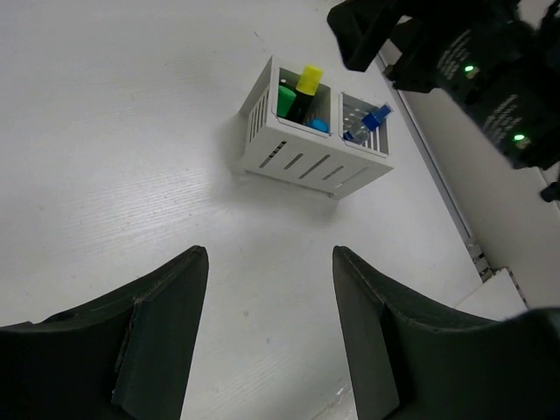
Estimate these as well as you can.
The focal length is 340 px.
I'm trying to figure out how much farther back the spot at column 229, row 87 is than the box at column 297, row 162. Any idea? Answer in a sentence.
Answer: The gap is 7.7 cm.
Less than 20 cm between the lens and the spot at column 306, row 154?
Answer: No
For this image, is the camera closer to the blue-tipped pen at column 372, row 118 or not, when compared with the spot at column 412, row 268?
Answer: Yes
